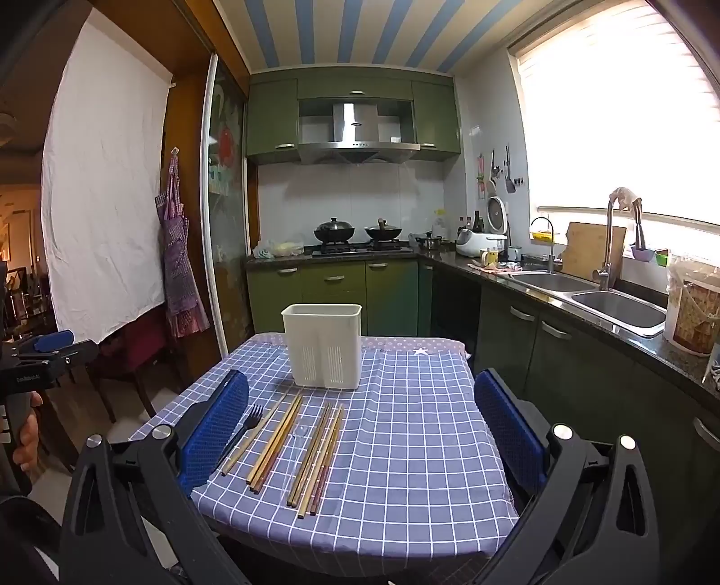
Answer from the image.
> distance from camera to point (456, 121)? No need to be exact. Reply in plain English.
Along the camera's viewing axis, point (456, 121) is 192 centimeters out.
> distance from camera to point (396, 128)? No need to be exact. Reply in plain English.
Along the camera's viewing axis, point (396, 128) is 226 centimeters out.
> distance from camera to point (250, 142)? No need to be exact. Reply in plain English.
Along the camera's viewing axis, point (250, 142) is 181 centimeters out.
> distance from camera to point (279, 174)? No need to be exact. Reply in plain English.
Along the camera's viewing axis, point (279, 174) is 225 centimeters out.
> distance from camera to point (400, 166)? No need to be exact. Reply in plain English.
Along the camera's viewing axis, point (400, 166) is 236 centimeters out.
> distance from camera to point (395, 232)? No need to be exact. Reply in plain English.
Along the camera's viewing axis, point (395, 232) is 217 centimeters out.
